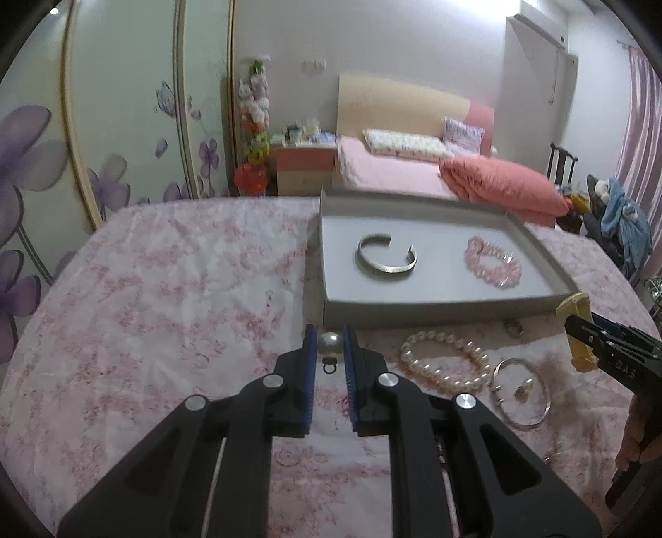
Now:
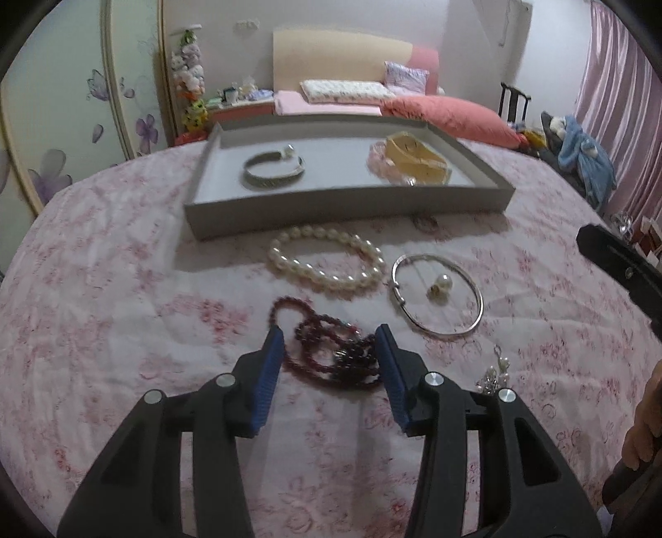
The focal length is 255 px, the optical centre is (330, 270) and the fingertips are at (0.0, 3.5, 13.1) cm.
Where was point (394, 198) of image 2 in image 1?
[497, 308]
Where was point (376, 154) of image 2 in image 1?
[473, 252]
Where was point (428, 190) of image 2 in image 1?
[520, 302]
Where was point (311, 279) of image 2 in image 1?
[437, 382]
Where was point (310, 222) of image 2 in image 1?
[429, 324]
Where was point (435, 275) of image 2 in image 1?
[521, 378]
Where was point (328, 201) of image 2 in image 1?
[450, 311]
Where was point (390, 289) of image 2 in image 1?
[492, 391]
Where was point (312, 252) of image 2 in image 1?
[435, 355]
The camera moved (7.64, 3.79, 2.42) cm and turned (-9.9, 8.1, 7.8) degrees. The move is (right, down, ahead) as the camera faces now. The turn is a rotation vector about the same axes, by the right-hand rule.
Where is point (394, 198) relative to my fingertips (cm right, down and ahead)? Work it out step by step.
Same point in image 1: (497, 308)
Lens distortion: too large to triangulate
Estimated depth ≈ 19.5 cm
Right of the camera ≈ 5.1 cm
Down from the camera ≈ -5.8 cm
Offset = (right, down, depth) − fingertips = (5.1, -5.8, 19.5) − (0.0, 3.5, 13.1) = (5.1, -9.3, 6.4) cm
Would the fingertips close on that exact spot? no
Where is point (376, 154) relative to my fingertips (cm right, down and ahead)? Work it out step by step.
Same point in image 1: (473, 252)
Lens distortion: too large to triangulate
Estimated depth ≈ 26.6 cm
Right of the camera ≈ 5.2 cm
Down from the camera ≈ -13.1 cm
Offset = (right, down, depth) − fingertips = (5.2, -13.1, 26.6) − (0.0, 3.5, 13.1) = (5.2, -16.6, 13.5) cm
Would the fingertips close on that exact spot? no
